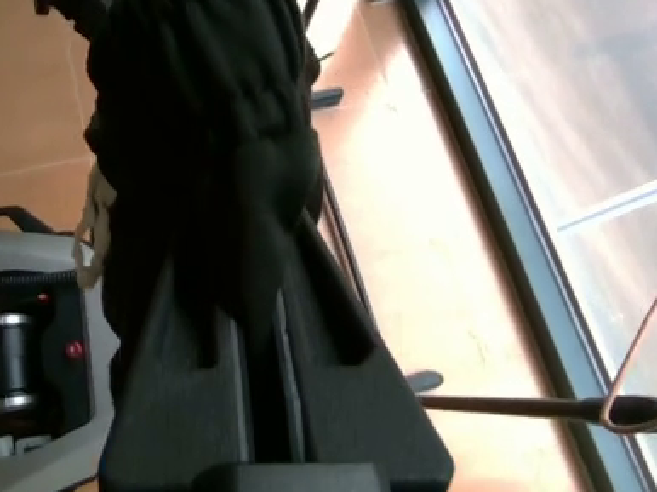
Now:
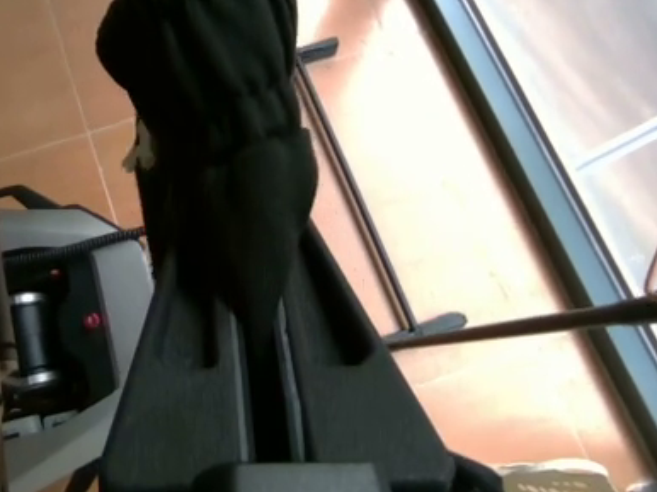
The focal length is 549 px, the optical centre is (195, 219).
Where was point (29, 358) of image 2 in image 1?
[9, 379]
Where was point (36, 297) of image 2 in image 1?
[21, 319]
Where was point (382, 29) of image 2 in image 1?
[386, 83]
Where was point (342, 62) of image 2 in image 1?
[345, 111]
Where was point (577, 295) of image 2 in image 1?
[553, 365]
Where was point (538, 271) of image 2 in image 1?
[517, 337]
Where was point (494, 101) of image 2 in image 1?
[489, 166]
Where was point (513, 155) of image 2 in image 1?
[502, 221]
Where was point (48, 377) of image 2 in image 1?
[26, 400]
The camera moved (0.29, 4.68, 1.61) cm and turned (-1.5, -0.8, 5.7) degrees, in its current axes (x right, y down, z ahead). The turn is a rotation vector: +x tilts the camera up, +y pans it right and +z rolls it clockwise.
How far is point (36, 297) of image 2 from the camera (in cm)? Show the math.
Match in image 1: (21, 319)
Lens distortion: small
With the camera's turn undone = (21, 319) rotated by (1.5, 0.8, -5.7) degrees = (40, 320)
Shift in y = 320 - 297 = 23 px
Pixels from centre = 320 - 219 = 101 px
Depth = (focal length × move down - pixels from centre × move ahead) / shift = (549 × 4.68 - 101 × 1.61) / 23 = (2569.32 - 162.61) / 23 = 2406.71 / 23 = 104.6 cm
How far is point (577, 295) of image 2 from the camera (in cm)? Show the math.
Match in image 1: (553, 365)
Lens distortion: too large to triangulate
Depth by eye ≈ 121.2 cm
